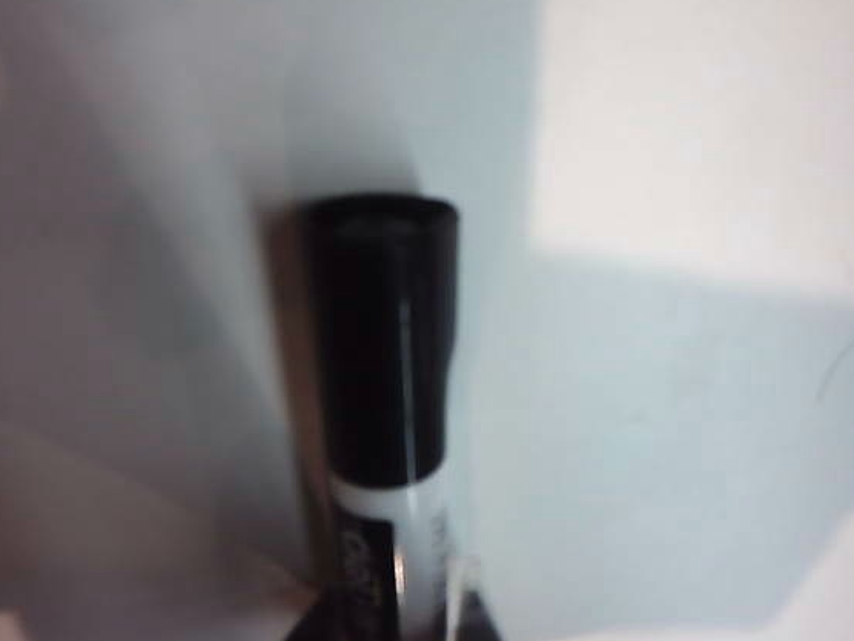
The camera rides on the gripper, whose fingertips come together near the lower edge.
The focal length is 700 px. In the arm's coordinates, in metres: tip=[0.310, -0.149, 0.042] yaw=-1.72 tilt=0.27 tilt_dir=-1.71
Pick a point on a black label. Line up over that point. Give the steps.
Black label: at (366, 541)
Going straight down, the gripper lands at: (401, 616)
Offset right in the image ≈ -0.004 m
Offset up in the image ≈ 0.015 m
Image right, in the arm's axes = (cos(yaw), sin(yaw)) = (cos(-1.72), sin(-1.72)) = (-0.149, -0.989)
Image up, in the arm's axes = (-sin(yaw), cos(yaw)) = (0.989, -0.149)
Move = offset right × image right + offset up × image up = -0.004 × (-0.149, -0.989) + 0.015 × (0.989, -0.149) = (0.015, 0.002) m
New position = tip + move = (0.310, -0.149) + (0.015, 0.002) = (0.325, -0.147) m
Distance to move = √(0.015² + 0.002²) = 0.015 m
Lined up already (within 0.02 m)? 0.015 < 0.02, so yes
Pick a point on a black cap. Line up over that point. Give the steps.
Black cap: at (380, 249)
Going straight down, the gripper lands at: (401, 616)
Offset right in the image ≈ -0.001 m
Offset up in the image ≈ 0.052 m
Image right, in the arm's axes = (cos(yaw), sin(yaw)) = (cos(-1.72), sin(-1.72)) = (-0.149, -0.989)
Image up, in the arm's axes = (-sin(yaw), cos(yaw)) = (0.989, -0.149)
Move = offset right × image right + offset up × image up = -0.001 × (-0.149, -0.989) + 0.052 × (0.989, -0.149) = (0.052, -0.007) m
New position = tip + move = (0.310, -0.149) + (0.052, -0.007) = (0.362, -0.156) m
Distance to move = √(0.052² + (-0.007)²) = 0.052 m
Lined up already (within 0.02 m)? 0.052 ≥ 0.02, so no
